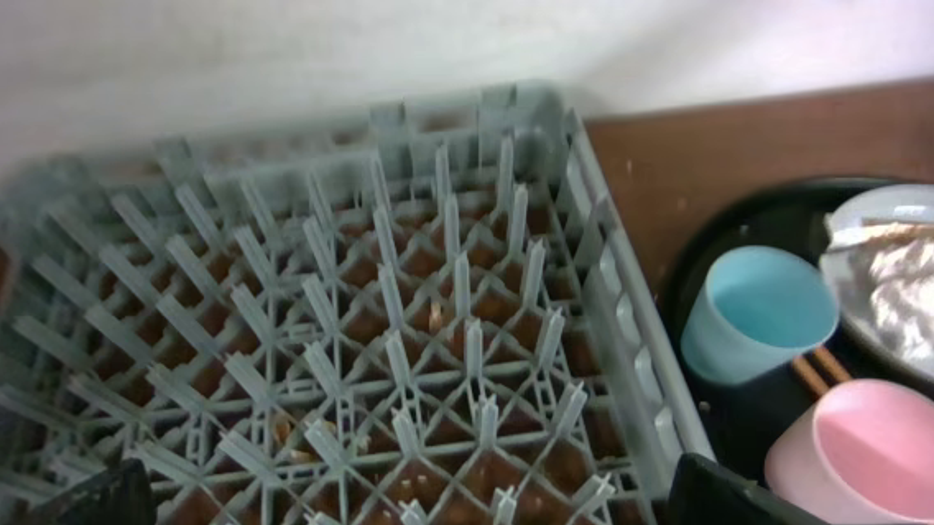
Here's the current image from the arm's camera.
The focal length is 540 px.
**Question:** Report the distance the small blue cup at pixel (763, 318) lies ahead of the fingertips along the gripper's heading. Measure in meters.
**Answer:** Looks like 0.265 m.

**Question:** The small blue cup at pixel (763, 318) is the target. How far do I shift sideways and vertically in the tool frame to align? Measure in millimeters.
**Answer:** It's 250 mm to the right and 109 mm down.

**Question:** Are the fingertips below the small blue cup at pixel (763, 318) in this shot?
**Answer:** Yes.

